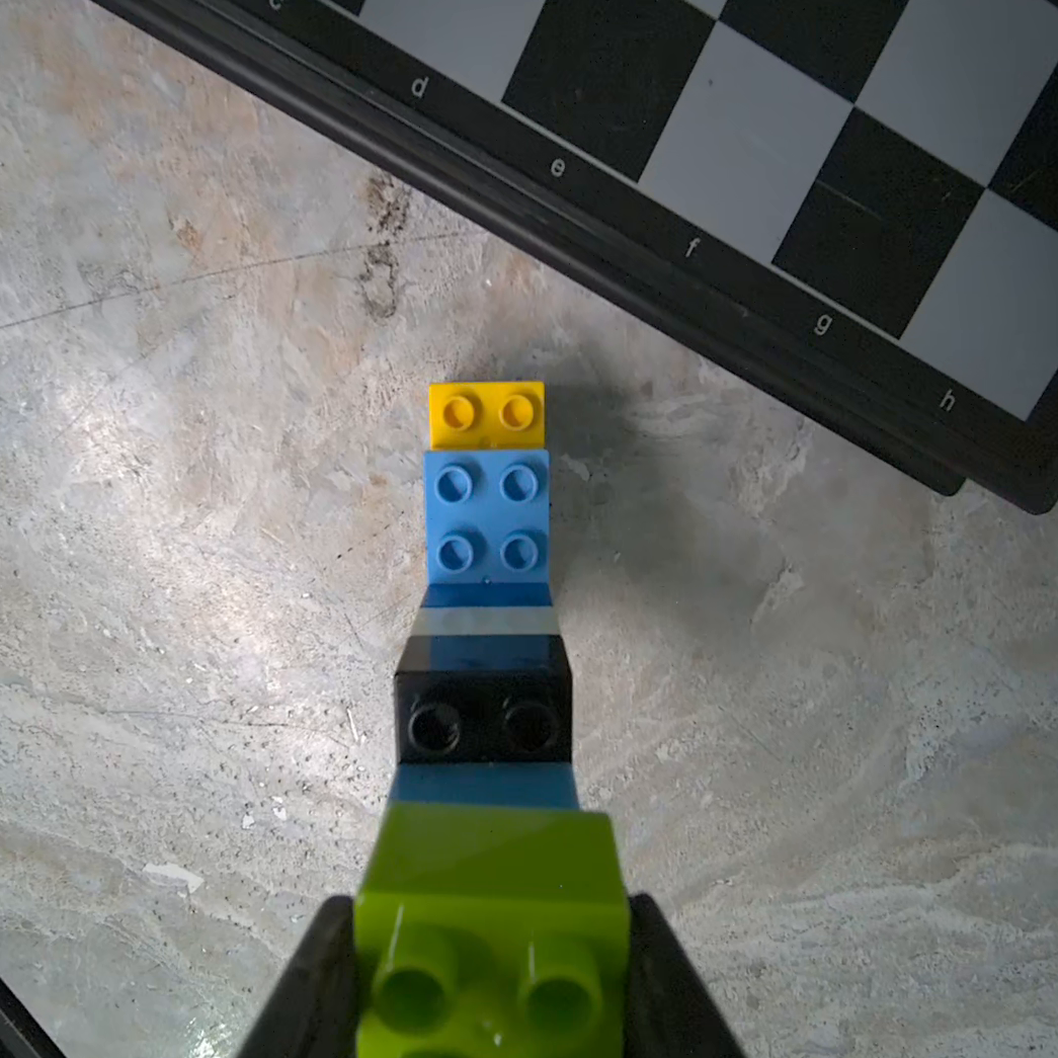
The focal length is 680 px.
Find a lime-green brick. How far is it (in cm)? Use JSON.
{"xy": [490, 917], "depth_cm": 8.0}
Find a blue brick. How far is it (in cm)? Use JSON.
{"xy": [490, 500], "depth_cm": 15.8}
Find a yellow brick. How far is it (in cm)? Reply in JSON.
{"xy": [476, 415], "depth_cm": 17.9}
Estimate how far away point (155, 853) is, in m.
0.26
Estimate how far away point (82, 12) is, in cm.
20.1
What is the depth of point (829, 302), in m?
0.20
